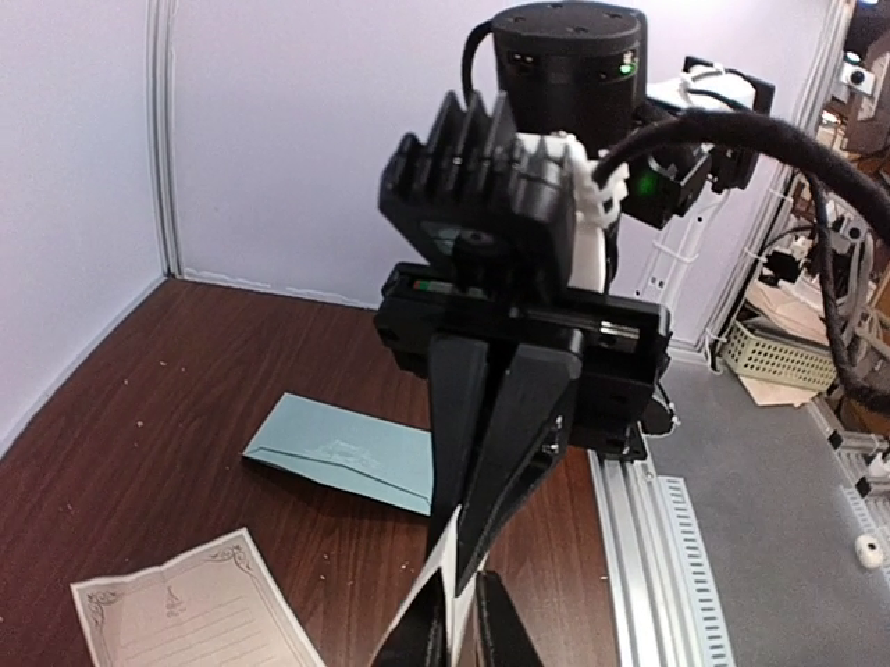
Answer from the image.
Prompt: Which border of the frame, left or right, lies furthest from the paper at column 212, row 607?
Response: right

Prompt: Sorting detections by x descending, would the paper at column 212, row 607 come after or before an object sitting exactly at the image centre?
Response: after

